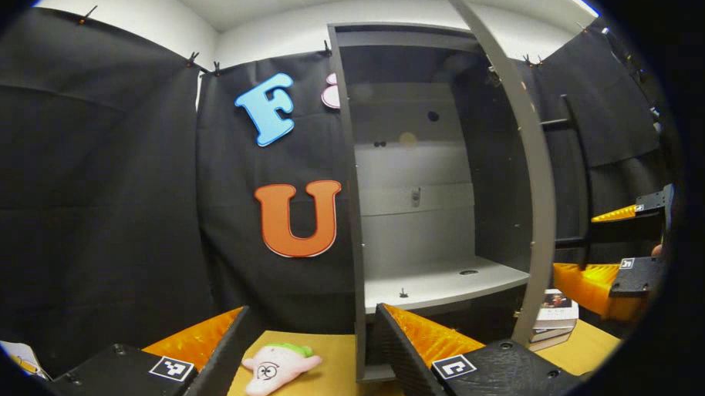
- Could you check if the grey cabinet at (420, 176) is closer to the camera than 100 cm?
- yes
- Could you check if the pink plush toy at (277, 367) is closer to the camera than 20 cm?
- no
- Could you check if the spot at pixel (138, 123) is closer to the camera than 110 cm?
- yes
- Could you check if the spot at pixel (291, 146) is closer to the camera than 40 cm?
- no
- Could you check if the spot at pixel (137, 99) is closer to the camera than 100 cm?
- yes
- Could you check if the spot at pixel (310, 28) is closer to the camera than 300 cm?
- yes
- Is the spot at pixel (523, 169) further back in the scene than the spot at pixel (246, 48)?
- no
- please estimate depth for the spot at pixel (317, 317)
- ~75.3 cm
